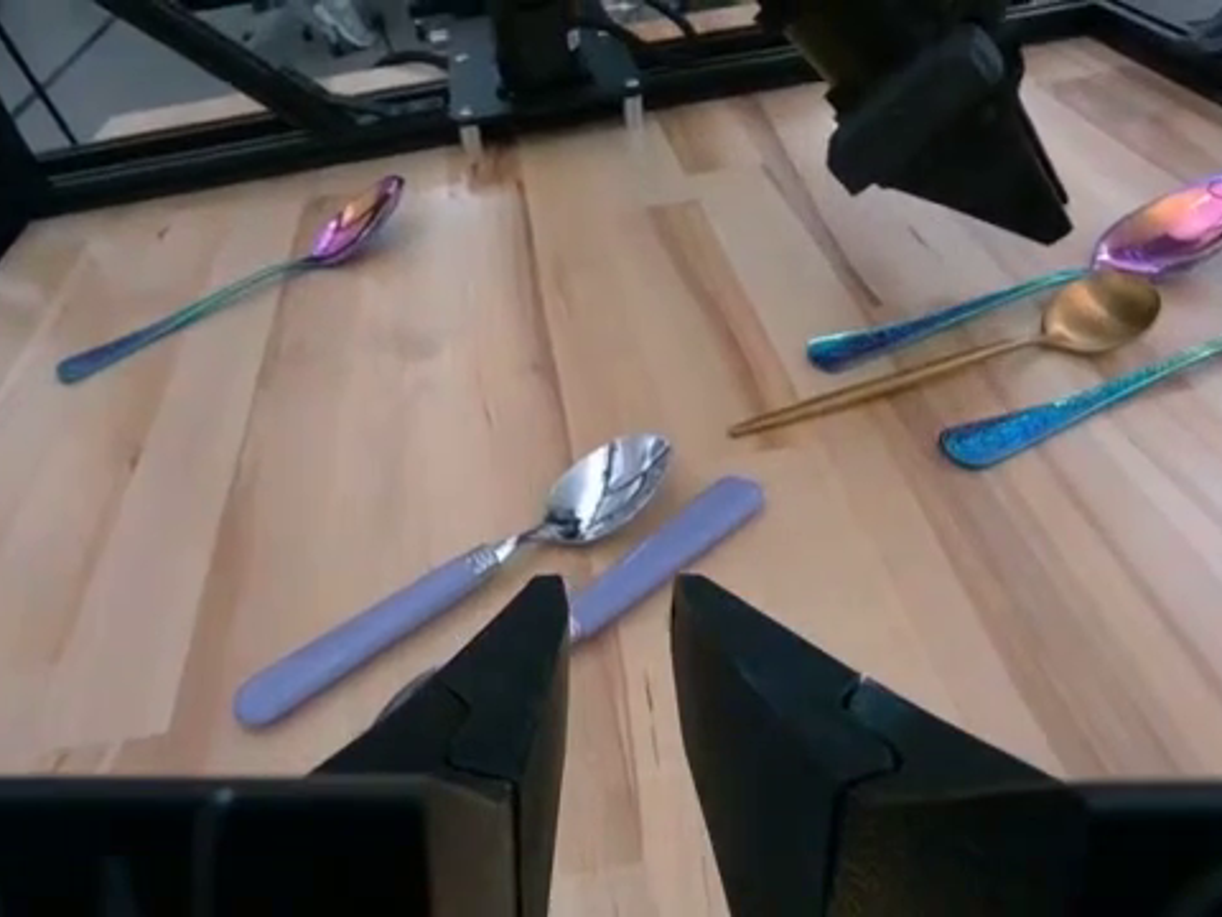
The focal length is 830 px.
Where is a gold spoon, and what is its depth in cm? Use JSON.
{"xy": [1103, 306], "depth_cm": 32.3}
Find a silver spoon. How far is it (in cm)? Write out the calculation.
Location: (604, 487)
Endpoints: (250, 724), (669, 448)
Apparent size = √((669 − 250)² + (724 − 448)²) = 502 px
Physical size ≈ 16.3 cm
Distance = focal length × physical size / apparent size = 830 × 16.3 / 502 = 27.0 cm
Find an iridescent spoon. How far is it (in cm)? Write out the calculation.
Location: (350, 230)
Endpoints: (78, 381), (397, 201)
Apparent size = √((397 − 78)² + (381 − 201)²) = 366 px
Physical size ≈ 19.1 cm
Distance = focal length × physical size / apparent size = 830 × 19.1 / 366 = 43.3 cm
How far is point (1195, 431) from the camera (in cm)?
29.0
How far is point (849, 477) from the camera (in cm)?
29.8
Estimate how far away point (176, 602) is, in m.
0.297
